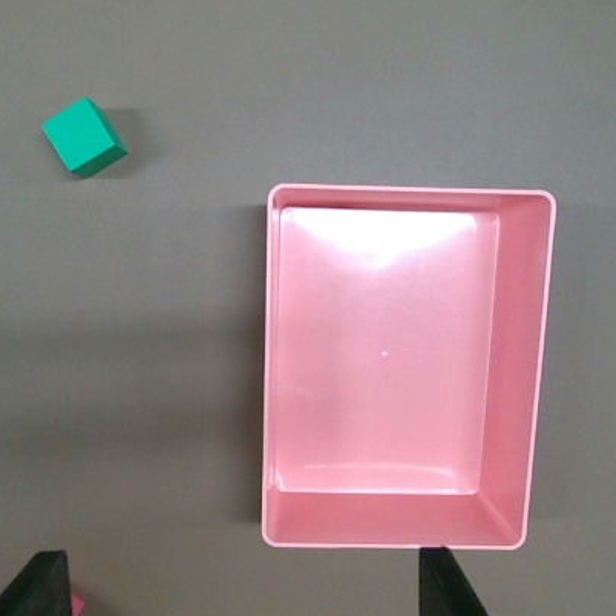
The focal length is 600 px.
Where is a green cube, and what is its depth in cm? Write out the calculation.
Position in the image: (81, 132)
Edges: (58, 154), (109, 123)
Span in the image = √((109 − 58)² + (154 − 123)²) = 60 px
True span ≈ 5.4 cm
Depth = focal length × true span / span in the image = 600 × 5.4 / 60 = 54.0 cm
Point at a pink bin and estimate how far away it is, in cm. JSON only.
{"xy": [408, 291], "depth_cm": 60.0}
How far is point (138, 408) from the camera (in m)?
0.62
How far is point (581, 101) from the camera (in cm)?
57.3
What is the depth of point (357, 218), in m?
0.59
